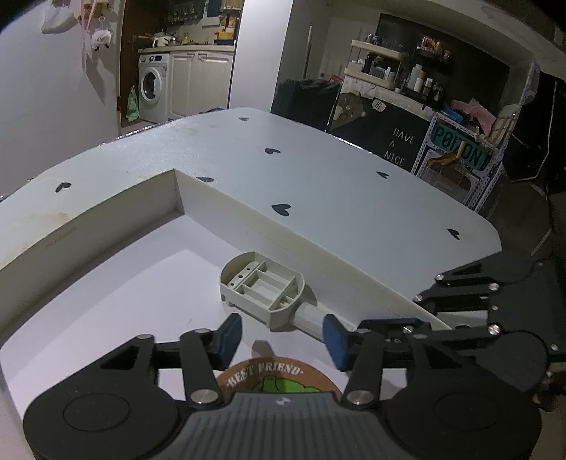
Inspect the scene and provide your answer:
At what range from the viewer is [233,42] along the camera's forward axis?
149.4cm

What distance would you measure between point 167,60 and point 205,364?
9.390 feet

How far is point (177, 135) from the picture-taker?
0.439 meters

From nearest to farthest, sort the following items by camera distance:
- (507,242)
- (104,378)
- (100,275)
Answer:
(104,378) → (100,275) → (507,242)

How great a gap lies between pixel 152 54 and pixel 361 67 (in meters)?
2.156

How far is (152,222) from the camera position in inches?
9.93

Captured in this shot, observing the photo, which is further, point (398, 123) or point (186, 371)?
point (398, 123)

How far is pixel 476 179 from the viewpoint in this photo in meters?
1.118

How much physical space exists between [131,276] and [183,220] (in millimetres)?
88

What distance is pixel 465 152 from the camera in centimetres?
109.9

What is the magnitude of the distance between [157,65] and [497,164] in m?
2.984

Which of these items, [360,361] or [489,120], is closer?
[360,361]

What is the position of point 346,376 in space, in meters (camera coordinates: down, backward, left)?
(0.088, -0.180, -0.048)

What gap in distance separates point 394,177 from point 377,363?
0.477 meters

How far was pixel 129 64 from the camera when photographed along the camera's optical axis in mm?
2006

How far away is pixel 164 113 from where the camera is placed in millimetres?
2231

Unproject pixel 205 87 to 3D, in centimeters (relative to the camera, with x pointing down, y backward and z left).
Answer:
(-144.8, -184.4, 65.3)

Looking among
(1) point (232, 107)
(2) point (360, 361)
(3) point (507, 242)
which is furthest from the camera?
(1) point (232, 107)

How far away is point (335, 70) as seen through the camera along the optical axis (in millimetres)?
1667

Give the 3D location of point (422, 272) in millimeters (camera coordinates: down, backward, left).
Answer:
(17, -284, -167)

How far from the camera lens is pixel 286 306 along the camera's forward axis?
18.5 centimetres

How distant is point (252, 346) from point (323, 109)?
858 millimetres

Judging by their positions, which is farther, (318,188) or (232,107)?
(232,107)
